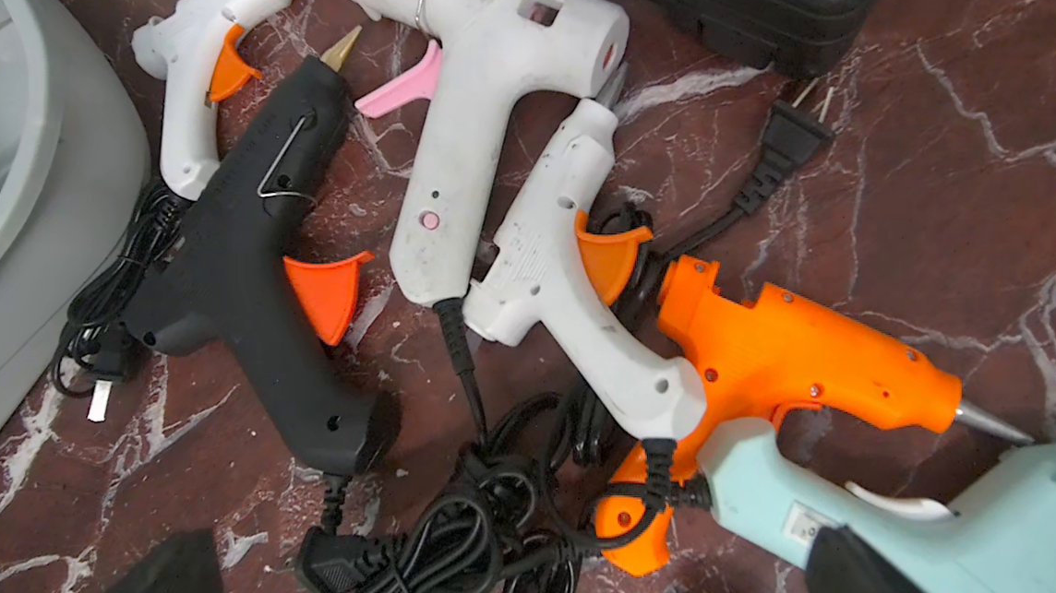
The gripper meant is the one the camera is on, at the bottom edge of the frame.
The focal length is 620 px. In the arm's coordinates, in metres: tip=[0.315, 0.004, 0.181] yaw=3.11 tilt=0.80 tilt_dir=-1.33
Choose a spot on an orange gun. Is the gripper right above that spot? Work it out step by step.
Orange gun: pixel (777, 352)
Where the gripper would land: (613, 480)
Offset right in the image ~ 0.061 m
Offset up in the image ~ 0.041 m
Image right, in the arm's axes = (cos(yaw), sin(yaw)) = (cos(3.11), sin(3.11)) = (-1.000, 0.032)
Image up, in the arm's axes = (-sin(yaw), cos(yaw)) = (-0.032, -1.000)
Move = offset right * image right + offset up * image up = 0.061 * (-1.000, 0.032) + 0.041 * (-0.032, -1.000) = (-0.062, -0.039) m
New position = tip + move = (0.315, 0.004) + (-0.062, -0.039) = (0.253, -0.035) m
Distance to move = sqrt((-0.062)**2 + (-0.039)**2) = 0.073 m
Lined up (within 0.02 m)? 0.073 >= 0.02, so no
